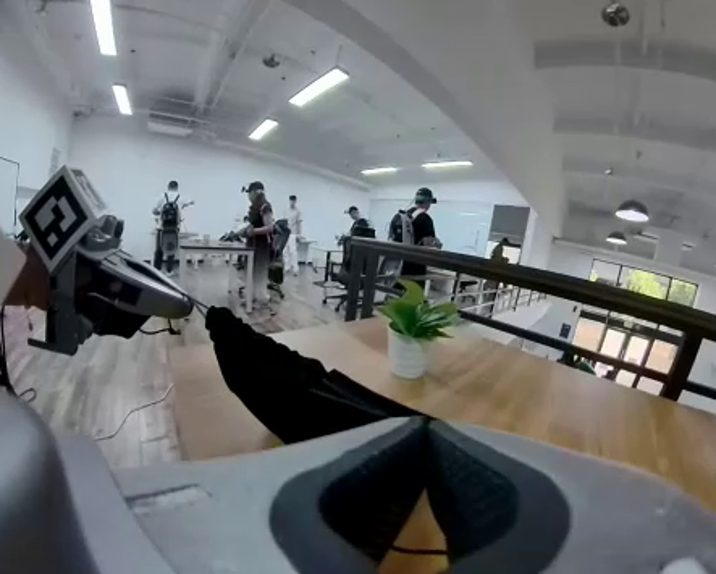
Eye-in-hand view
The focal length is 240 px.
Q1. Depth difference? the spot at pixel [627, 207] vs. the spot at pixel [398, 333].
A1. about 5.4 ft

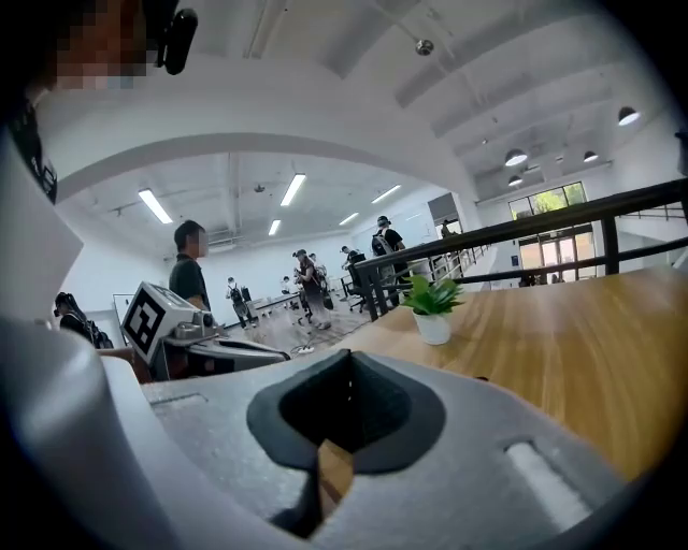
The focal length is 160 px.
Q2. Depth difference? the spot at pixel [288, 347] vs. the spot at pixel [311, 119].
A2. about 4.1 ft

